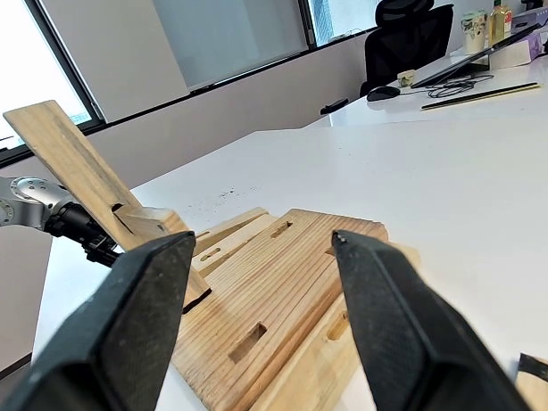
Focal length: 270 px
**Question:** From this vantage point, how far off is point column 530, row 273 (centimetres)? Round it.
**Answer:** Somewhere near 21 centimetres.

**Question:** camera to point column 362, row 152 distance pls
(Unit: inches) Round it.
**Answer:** 21 inches.

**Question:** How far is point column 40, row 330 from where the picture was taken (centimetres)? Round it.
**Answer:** That's 34 centimetres.

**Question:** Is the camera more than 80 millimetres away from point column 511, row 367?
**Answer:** Yes.

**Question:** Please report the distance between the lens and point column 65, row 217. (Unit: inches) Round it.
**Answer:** Point column 65, row 217 sits about 13 inches away.

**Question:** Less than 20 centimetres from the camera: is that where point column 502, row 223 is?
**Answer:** No.

